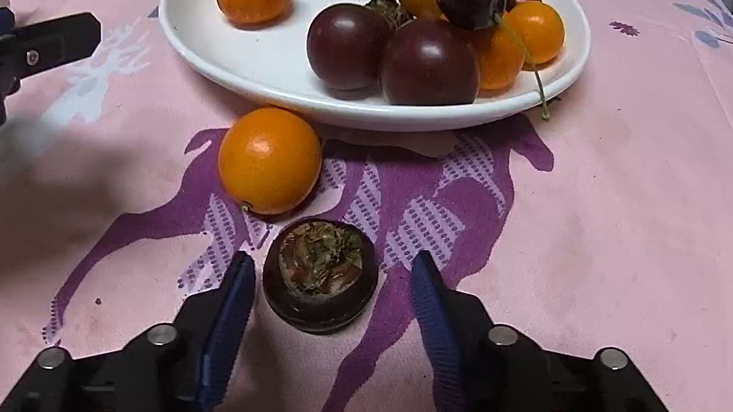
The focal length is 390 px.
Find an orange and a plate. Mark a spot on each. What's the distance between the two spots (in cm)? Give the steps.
Orange: pixel (269, 159), depth ≈ 13.1 cm
Plate: pixel (218, 46), depth ≈ 20.3 cm
Gap across the image ≈ 7.6 cm
Depth gap = 20.3 − 13.1 = 7.2 cm
Distance = √(gap across the image² + depth gap²) = √(7.6² + 7.2²) = 10.5 cm
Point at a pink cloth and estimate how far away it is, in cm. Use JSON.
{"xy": [617, 211], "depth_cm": 13.9}
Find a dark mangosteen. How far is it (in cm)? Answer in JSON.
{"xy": [321, 283], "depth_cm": 11.2}
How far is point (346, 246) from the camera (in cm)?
12.1
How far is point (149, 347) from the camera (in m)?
0.070
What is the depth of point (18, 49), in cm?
9.3
